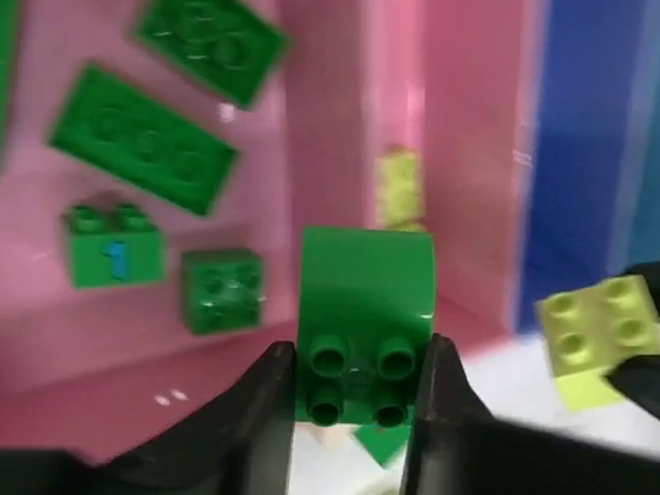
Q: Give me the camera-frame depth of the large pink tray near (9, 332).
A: 22.0 centimetres.
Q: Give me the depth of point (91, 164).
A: 20.9 centimetres.
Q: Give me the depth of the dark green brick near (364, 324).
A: 13.2 centimetres.
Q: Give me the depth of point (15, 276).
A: 21.7 centimetres.
